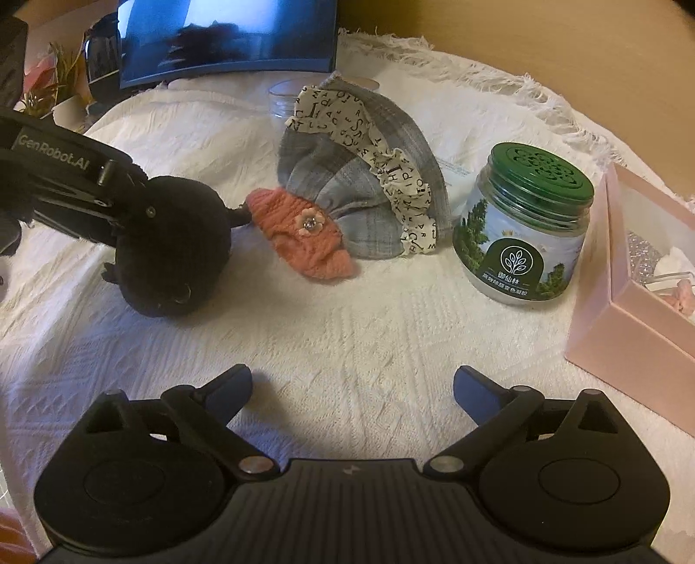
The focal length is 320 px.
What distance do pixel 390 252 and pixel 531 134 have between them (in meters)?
0.210

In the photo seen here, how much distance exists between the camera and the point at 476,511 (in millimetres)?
43

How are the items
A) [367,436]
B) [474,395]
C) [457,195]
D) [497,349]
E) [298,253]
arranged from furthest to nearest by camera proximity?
[457,195] → [298,253] → [497,349] → [367,436] → [474,395]

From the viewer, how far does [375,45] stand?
0.311 meters

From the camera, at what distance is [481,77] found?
26.8cm

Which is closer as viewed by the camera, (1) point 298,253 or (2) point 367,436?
(2) point 367,436

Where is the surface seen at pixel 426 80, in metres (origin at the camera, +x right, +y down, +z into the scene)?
(0.084, -0.246, 0.299)

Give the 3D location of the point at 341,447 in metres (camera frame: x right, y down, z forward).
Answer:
(-0.005, 0.067, 0.134)

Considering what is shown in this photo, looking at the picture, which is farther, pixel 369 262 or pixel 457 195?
pixel 457 195

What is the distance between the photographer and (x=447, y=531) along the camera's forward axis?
40 mm

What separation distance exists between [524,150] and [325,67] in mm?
246

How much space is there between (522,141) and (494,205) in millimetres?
177

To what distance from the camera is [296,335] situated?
0.571 feet

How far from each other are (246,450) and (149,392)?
0.410 feet

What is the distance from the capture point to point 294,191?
7.23 inches

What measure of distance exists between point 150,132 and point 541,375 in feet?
1.534

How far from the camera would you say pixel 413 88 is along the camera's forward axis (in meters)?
0.305

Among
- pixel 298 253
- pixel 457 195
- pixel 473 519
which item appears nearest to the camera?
pixel 473 519

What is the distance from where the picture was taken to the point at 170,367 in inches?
6.22

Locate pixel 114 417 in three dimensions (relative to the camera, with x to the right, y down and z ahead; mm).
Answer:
(-63, 32, 65)

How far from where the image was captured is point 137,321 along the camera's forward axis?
17.7 cm

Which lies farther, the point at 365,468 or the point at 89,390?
the point at 89,390

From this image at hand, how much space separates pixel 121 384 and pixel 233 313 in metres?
0.084
